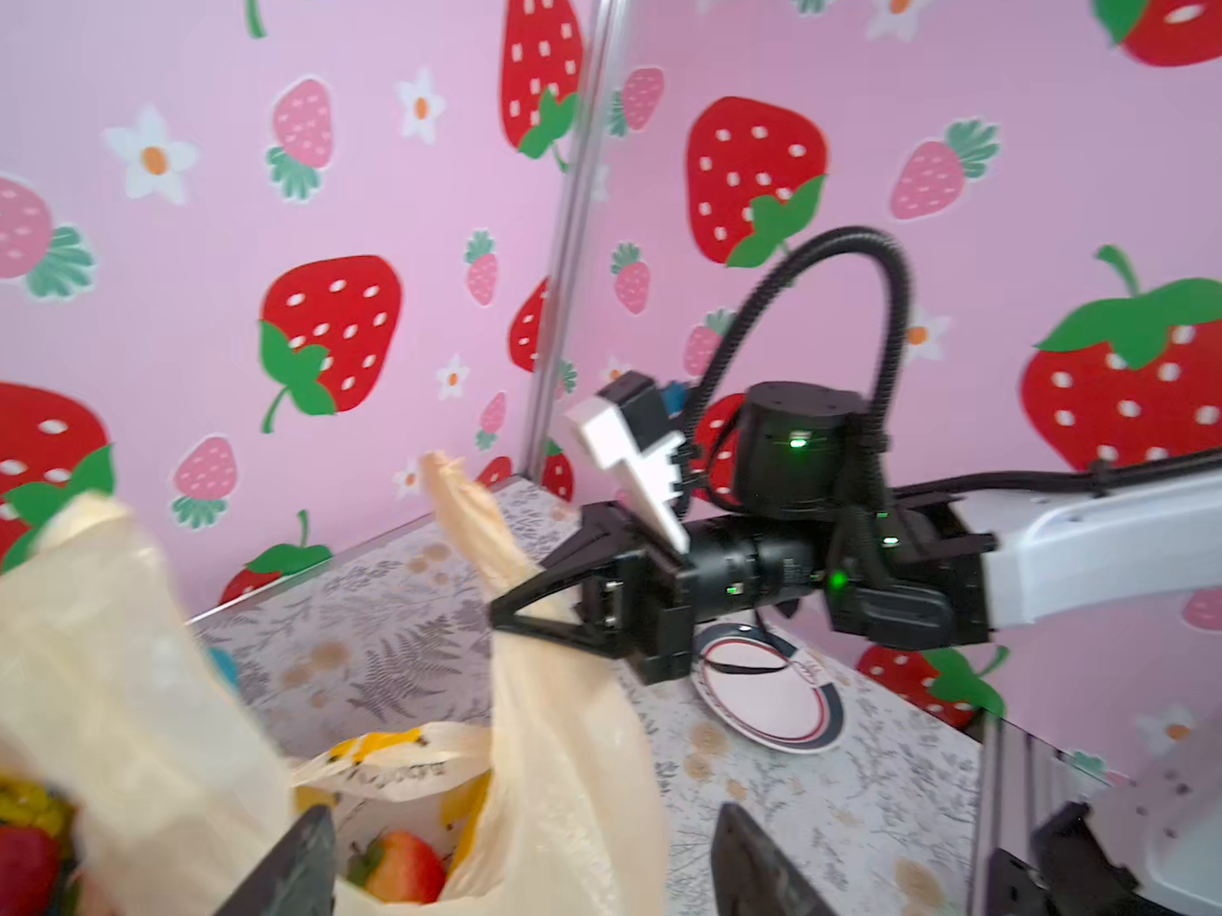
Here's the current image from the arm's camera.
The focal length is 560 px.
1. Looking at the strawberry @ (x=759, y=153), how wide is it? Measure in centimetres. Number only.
16.6
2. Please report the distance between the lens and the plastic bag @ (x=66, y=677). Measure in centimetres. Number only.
11.2
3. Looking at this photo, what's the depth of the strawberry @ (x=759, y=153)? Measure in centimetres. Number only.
66.2
